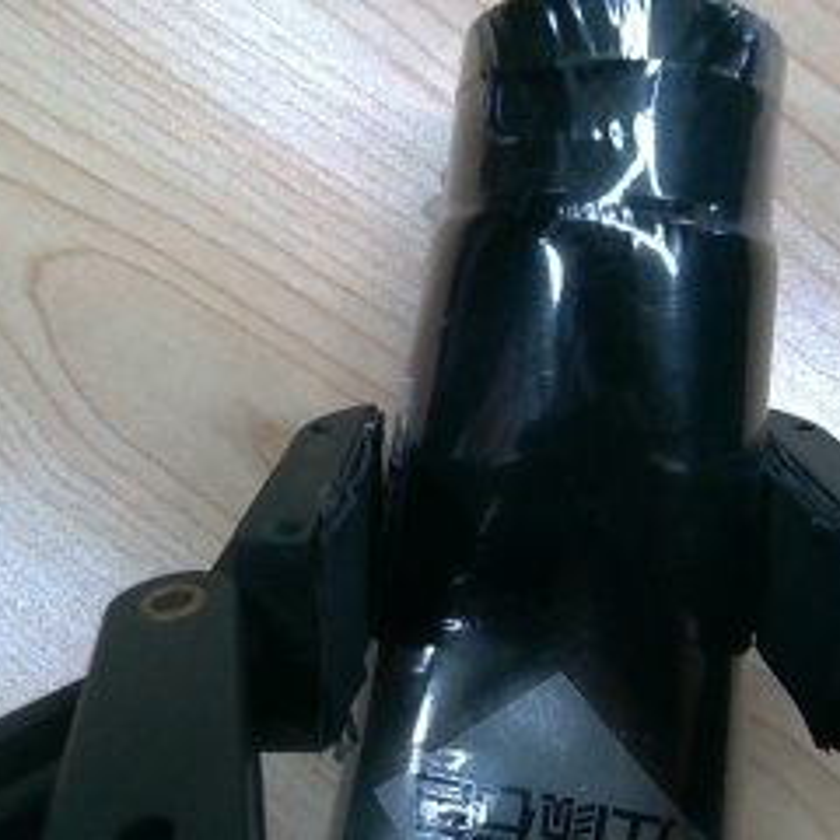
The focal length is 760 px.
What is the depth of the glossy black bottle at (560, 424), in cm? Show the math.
True span ≈ 3.7 cm
Edge pixels: (408, 401), (754, 455)
Span in pixels = √((754 - 408)² + (455 - 401)²) = 350 px
Depth = focal length · true span / span in pixels = 760 · 3.7 / 350 = 8.0 cm
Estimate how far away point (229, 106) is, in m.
0.114
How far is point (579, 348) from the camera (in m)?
0.074
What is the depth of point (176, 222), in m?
0.113
